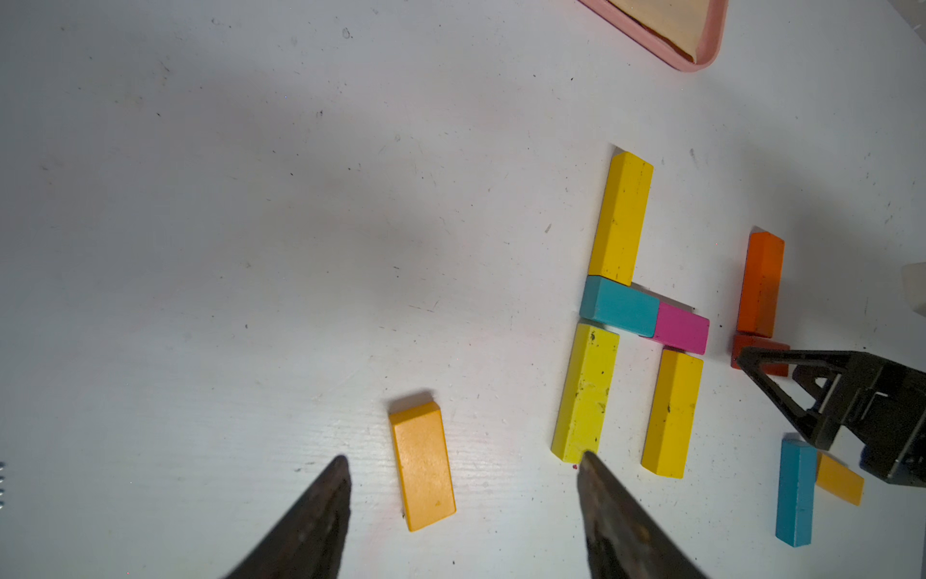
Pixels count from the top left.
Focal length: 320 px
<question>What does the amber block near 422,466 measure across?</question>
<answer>I'd estimate 1 in.</answer>
